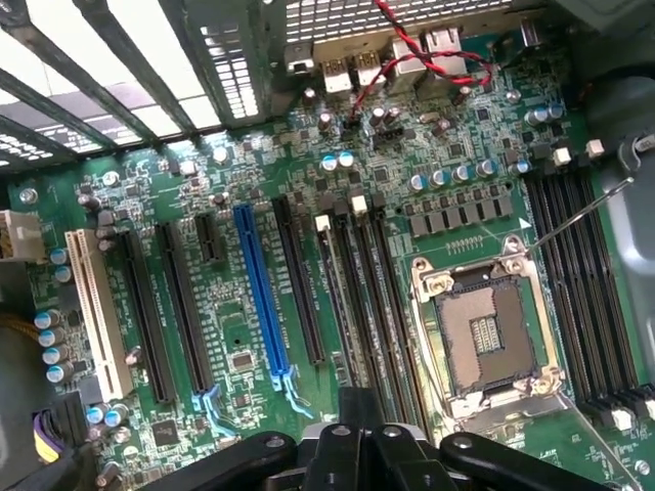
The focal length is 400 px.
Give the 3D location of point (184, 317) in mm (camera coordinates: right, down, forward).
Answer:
(-73, 35, 207)

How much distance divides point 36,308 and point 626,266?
0.329m

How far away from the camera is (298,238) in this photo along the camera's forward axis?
21.6 cm

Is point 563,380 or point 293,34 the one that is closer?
point 293,34

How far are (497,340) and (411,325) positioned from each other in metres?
0.051

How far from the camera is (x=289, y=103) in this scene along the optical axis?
0.222 m

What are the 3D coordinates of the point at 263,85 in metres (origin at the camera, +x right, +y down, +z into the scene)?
(-0.028, -0.073, 0.177)

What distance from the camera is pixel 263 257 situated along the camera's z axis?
217mm

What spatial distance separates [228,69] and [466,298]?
6.58 inches

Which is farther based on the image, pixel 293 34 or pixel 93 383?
pixel 93 383

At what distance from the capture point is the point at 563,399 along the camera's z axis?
0.217 m

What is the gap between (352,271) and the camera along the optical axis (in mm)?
219

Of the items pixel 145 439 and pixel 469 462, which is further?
pixel 145 439

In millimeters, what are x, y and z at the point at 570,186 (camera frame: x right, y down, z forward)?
(140, -37, 230)

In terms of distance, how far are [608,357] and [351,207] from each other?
6.76 inches

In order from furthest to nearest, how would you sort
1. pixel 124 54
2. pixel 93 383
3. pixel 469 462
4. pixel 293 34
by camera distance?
pixel 93 383
pixel 293 34
pixel 124 54
pixel 469 462

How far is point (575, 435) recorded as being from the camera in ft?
0.760

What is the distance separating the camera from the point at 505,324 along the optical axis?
227 mm

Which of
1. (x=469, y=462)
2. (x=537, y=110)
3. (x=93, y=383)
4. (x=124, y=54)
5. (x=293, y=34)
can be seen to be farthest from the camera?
(x=537, y=110)

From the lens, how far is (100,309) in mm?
195

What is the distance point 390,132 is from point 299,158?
0.051m

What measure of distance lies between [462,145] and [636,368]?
0.166m

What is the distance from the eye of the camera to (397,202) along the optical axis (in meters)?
0.226
